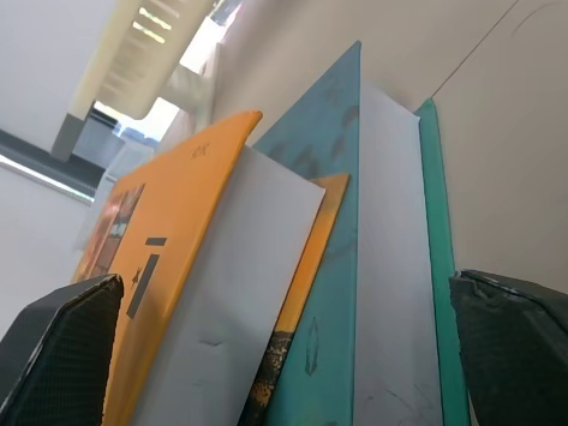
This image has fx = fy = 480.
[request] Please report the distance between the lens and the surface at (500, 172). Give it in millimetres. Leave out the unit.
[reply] 120
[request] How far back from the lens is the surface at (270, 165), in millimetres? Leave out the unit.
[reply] 109
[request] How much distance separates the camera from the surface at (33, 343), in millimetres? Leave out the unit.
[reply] 63
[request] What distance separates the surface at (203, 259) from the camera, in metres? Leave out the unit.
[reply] 0.106
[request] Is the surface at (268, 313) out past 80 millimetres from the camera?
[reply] Yes
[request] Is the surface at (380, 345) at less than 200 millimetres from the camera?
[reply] Yes
